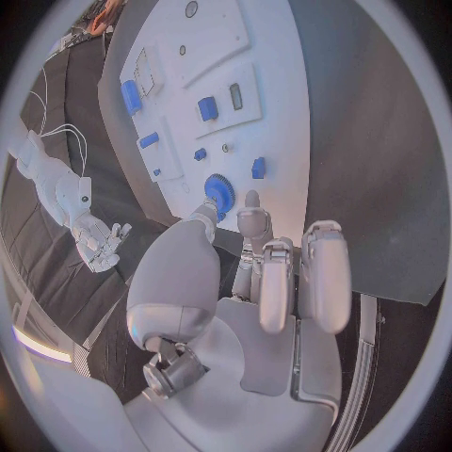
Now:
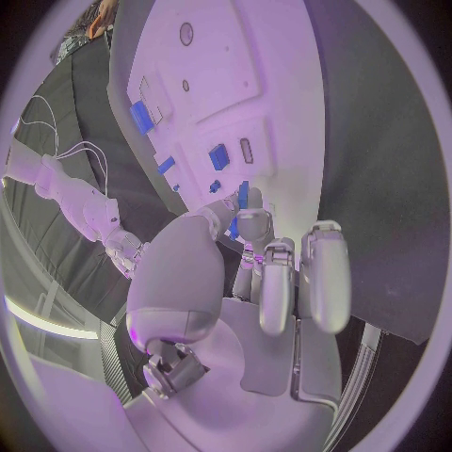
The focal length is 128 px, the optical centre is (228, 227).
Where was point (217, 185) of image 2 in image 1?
[202, 153]
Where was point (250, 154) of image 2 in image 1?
[239, 99]
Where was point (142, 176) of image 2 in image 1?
[121, 184]
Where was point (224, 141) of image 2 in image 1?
[214, 93]
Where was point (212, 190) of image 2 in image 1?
[196, 157]
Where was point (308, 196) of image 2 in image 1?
[297, 133]
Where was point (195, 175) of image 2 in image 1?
[178, 151]
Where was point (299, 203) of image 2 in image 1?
[290, 145]
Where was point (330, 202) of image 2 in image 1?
[319, 139]
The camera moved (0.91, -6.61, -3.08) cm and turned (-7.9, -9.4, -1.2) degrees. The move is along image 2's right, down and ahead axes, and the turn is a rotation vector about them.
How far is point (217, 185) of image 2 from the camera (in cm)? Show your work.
Same point in image 1: (202, 153)
Lens distortion: too large to triangulate
Depth by eye ≈ 20.9 cm
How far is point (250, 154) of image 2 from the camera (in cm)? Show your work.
Same point in image 1: (239, 99)
Lens distortion: too large to triangulate
Depth by eye ≈ 12.6 cm
